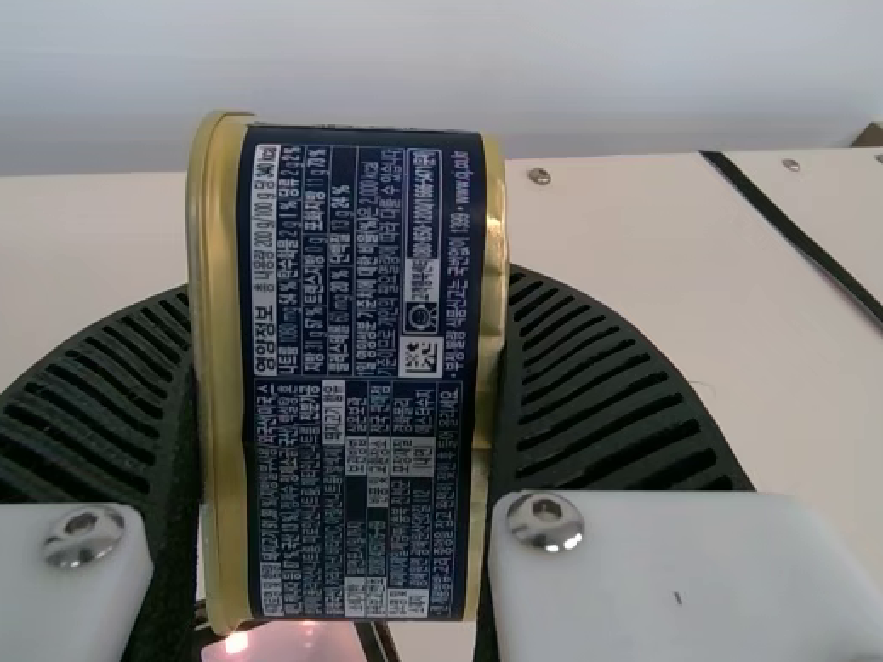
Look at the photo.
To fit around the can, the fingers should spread 4.6 cm.
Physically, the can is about 8.1 cm in length.
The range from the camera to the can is 10.2 cm.
